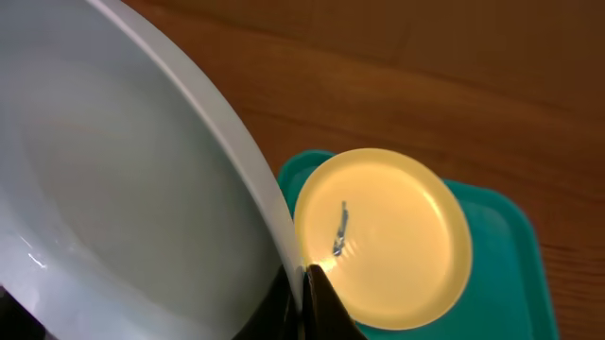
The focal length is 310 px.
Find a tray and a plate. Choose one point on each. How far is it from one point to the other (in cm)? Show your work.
Tray: at (503, 308), depth: about 31.2 cm
Plate: at (383, 234), depth: about 33.1 cm
Gap across the image: about 13.9 cm
Depth gap = 33.1 - 31.2 = 1.9 cm
Distance = sqrt(gap across the image^2 + depth gap^2) = sqrt(13.9^2 + 1.9^2) = 14.0 cm
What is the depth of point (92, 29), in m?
0.086
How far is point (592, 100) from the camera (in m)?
0.479
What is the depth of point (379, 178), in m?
0.360
